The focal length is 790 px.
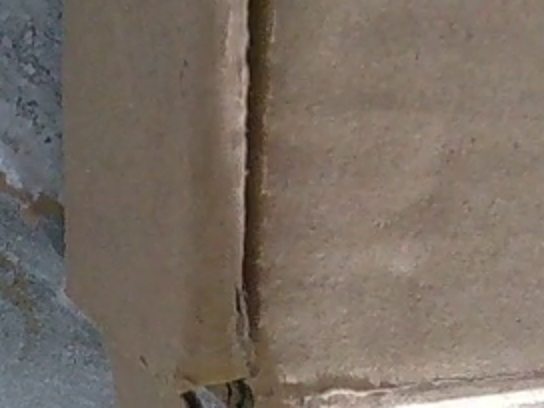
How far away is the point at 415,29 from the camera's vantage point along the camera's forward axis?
0.091 m

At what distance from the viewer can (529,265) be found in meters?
0.106

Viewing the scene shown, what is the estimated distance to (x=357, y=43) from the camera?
0.088 metres

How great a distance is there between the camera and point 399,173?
93 millimetres

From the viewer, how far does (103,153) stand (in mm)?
104

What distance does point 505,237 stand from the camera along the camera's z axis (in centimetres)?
10.3

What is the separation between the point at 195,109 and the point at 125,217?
23 millimetres

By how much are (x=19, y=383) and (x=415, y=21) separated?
7.8cm

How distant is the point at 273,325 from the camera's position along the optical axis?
0.089 m

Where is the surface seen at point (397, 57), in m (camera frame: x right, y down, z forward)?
(0.014, -0.016, 0.091)

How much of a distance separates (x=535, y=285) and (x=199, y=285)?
1.92 inches

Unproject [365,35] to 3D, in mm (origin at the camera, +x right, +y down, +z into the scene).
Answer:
(10, -18, 88)

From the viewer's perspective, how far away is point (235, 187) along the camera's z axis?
84mm

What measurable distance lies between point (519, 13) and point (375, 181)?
0.027 m

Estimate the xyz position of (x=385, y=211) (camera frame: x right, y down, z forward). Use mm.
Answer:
(13, 1, 93)

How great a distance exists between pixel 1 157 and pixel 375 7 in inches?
2.28

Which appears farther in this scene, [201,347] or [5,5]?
[5,5]

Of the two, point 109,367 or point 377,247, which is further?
point 109,367

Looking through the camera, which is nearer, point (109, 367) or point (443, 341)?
point (443, 341)

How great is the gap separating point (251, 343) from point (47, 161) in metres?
0.047

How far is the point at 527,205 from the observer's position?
0.104 m
